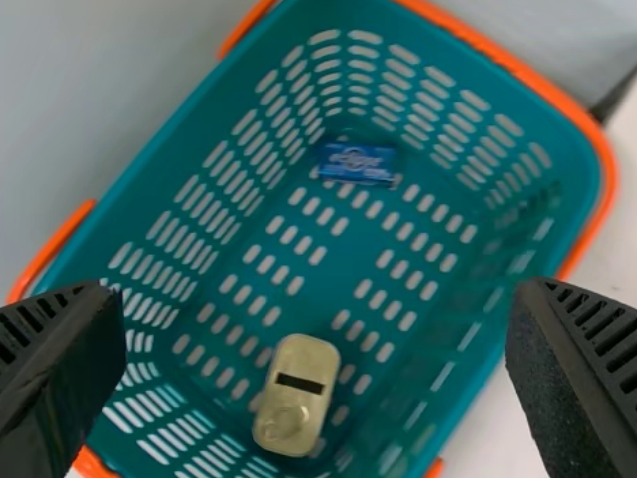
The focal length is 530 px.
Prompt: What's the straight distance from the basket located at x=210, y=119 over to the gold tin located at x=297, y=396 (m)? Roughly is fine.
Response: 0.24

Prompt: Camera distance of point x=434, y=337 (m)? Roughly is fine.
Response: 0.45

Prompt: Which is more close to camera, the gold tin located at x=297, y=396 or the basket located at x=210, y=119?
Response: basket

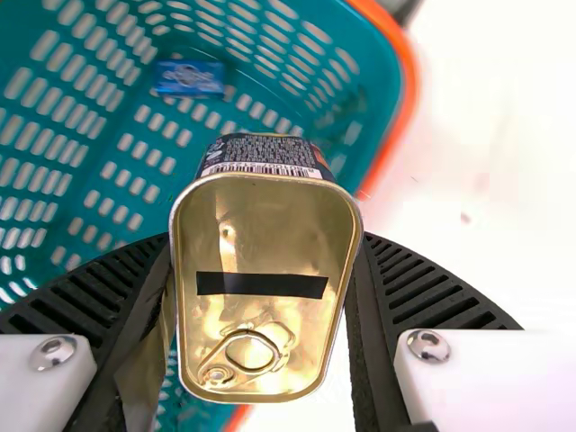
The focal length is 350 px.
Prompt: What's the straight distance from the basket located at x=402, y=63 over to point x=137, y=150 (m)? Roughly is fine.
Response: 0.30

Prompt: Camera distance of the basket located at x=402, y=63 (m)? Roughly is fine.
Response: 0.24

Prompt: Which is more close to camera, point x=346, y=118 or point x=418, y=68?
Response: point x=418, y=68

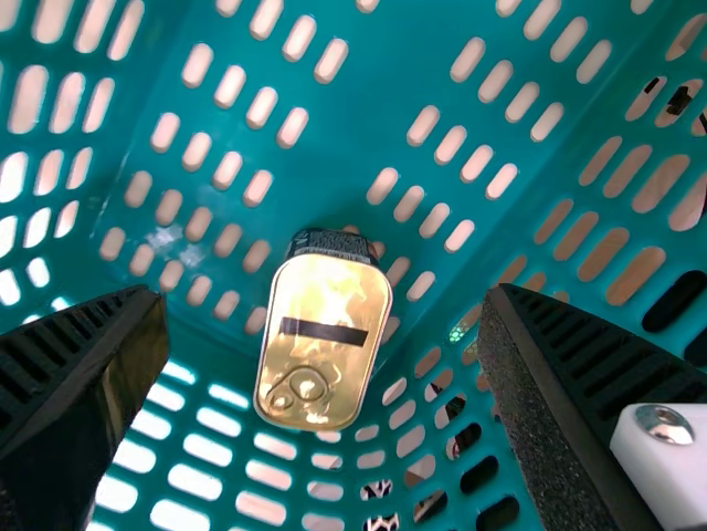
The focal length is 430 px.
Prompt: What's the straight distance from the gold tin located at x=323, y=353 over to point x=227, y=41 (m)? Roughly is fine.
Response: 0.16

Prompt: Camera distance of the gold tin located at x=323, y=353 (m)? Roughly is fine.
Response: 0.21

